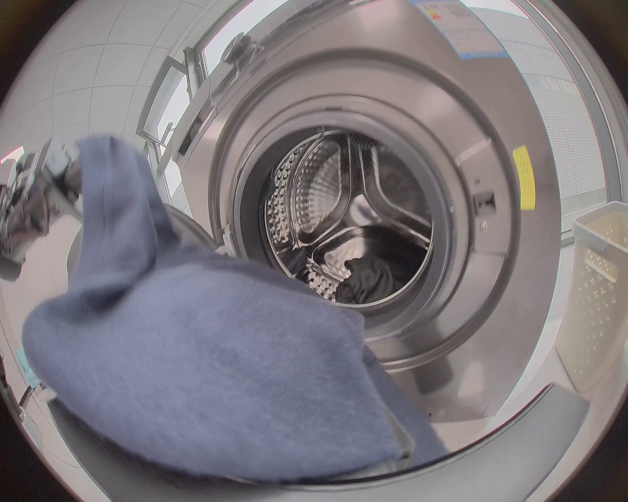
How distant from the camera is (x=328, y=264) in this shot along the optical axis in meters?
0.566

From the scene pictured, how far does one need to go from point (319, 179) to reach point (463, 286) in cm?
44.7

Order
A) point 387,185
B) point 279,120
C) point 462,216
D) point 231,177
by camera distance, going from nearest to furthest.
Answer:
point 462,216
point 279,120
point 231,177
point 387,185

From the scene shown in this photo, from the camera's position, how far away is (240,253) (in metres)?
0.303

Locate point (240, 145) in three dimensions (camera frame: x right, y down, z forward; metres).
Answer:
(-0.115, -0.163, 0.223)

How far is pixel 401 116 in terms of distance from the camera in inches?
4.97

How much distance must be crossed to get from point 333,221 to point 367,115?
36.6cm

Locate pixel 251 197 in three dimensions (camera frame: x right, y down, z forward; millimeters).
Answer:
(-106, -89, 264)

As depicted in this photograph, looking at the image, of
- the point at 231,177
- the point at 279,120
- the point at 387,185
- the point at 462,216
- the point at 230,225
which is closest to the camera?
the point at 462,216

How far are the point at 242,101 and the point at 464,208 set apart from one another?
12.26 inches

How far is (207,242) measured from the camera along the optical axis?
28.4 cm

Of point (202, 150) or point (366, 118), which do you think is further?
point (202, 150)

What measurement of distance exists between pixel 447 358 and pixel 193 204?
551 mm

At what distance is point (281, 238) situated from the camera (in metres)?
0.563

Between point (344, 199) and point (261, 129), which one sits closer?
point (261, 129)

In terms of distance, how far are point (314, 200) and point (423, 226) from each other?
32.3cm

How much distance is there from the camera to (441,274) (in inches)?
6.00

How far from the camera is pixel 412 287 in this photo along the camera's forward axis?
0.756ft

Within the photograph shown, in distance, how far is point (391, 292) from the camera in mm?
291

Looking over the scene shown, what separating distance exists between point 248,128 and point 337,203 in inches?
12.35

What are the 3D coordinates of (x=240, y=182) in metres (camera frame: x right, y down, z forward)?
(-0.115, -0.105, 0.238)

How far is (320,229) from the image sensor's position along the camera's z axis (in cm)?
53.7

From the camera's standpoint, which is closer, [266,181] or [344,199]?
[266,181]
